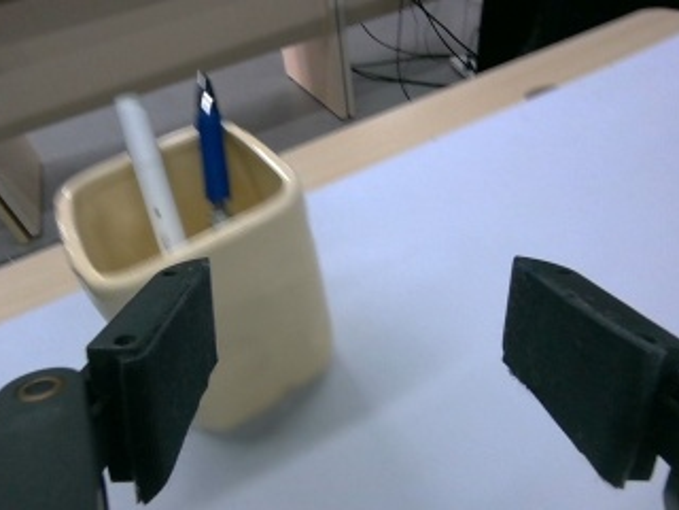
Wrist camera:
camera-to-cup near x=266, y=264 distance: 0.17 meters
how much farther the spot at x=105, y=26 is than the white pen near x=151, y=168: 1.07 meters
est. distance the spot at x=105, y=26 to the spot at x=310, y=213: 1.27 meters
the spot at x=438, y=66 depth from viewpoint: 1.95 meters
true distance the spot at x=442, y=419 to the white pen near x=151, y=168: 0.17 meters
